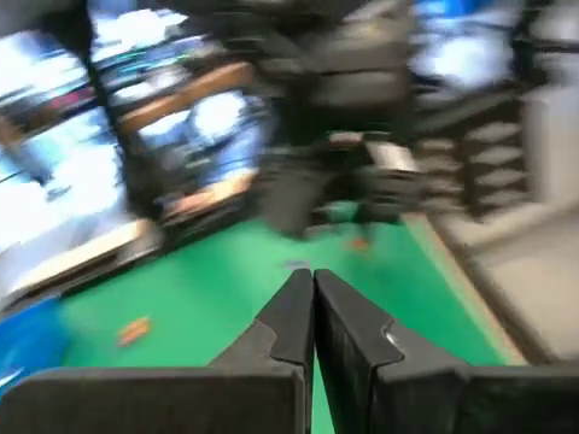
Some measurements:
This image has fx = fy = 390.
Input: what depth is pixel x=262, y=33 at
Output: 27.9 cm
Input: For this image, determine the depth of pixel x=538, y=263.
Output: 129.1 cm
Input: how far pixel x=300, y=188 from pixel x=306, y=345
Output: 27.8 cm
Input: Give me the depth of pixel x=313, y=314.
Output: 8.2 cm
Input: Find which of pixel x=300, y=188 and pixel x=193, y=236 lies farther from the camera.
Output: pixel x=193, y=236
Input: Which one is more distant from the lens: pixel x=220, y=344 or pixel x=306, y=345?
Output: pixel x=220, y=344
